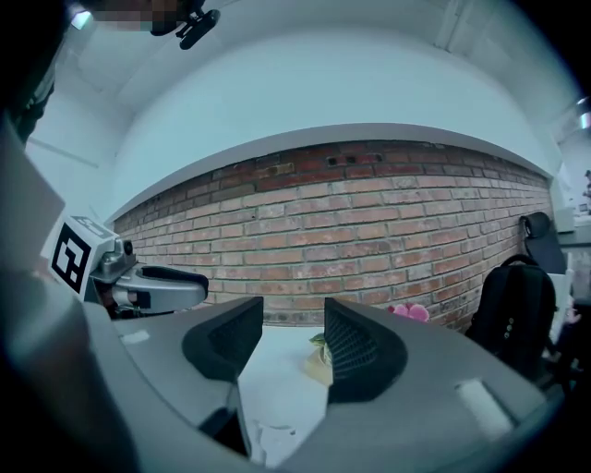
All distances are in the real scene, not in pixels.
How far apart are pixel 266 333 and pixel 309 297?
206 mm

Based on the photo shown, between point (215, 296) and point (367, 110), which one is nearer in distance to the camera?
point (367, 110)

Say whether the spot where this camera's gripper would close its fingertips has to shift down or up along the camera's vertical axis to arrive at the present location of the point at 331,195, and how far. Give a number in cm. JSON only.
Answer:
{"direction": "up", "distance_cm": 18.6}

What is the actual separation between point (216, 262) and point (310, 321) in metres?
0.456

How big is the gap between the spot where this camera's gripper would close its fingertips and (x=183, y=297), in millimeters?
120

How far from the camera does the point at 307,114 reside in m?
0.395

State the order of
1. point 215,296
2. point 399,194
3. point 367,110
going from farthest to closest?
point 215,296 > point 399,194 > point 367,110

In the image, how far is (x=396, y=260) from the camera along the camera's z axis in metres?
0.432

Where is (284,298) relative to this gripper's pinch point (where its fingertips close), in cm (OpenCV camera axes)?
(-3.2, 19.9, 38.3)

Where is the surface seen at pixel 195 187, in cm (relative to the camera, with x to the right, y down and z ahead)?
(-53.0, -23.3, 63.0)

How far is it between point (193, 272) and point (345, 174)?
81.0 cm

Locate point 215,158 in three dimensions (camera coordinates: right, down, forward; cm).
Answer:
(-32.1, -29.2, 48.1)

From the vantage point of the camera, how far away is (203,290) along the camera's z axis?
0.143 meters

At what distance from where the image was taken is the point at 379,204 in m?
0.463

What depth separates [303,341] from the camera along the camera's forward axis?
0.378 metres

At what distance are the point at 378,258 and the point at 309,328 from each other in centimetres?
35.3

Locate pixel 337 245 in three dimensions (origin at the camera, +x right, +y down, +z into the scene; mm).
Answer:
(148, 50, 478)

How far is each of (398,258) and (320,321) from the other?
0.364 meters

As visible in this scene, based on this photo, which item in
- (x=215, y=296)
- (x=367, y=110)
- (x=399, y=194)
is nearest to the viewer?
(x=367, y=110)

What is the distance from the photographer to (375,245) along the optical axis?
1.485 ft

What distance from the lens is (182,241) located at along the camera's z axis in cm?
61.2

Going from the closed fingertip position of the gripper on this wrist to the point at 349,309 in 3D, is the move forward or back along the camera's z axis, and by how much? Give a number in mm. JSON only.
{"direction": "back", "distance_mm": 34}

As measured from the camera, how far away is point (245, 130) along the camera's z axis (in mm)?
432

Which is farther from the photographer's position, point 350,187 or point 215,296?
point 215,296

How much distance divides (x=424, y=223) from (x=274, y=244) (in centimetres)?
58.4

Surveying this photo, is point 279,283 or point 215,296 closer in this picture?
point 279,283

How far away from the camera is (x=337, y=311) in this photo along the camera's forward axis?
8.1cm
